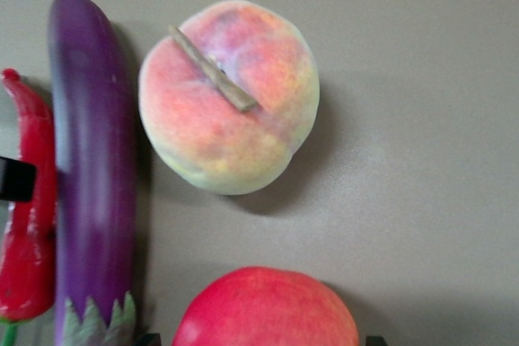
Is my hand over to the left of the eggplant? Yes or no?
no

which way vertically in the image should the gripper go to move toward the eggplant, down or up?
up

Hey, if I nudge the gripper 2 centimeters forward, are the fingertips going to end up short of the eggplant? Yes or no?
yes

